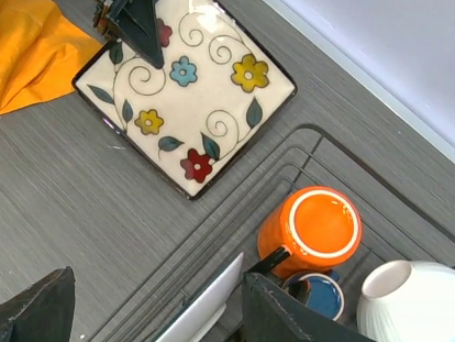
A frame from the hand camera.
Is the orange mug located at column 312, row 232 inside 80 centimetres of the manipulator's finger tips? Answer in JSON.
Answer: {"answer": true}
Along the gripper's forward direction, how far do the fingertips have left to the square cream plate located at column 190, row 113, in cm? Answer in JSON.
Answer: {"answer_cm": 38.0}
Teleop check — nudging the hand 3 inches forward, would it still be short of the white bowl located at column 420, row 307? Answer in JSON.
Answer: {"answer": true}
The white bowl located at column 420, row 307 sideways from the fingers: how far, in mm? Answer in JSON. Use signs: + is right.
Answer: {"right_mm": 236}
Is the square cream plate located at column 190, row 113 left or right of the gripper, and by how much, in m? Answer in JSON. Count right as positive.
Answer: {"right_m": 0.034}
